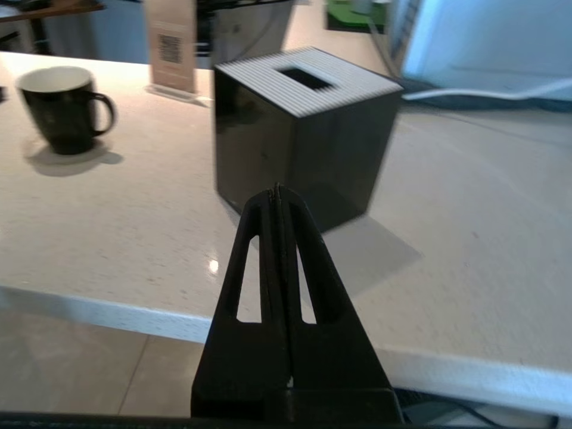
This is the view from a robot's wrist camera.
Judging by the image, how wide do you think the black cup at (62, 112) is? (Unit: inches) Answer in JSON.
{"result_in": 3.4}
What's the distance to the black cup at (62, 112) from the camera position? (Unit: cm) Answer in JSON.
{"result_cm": 47.0}
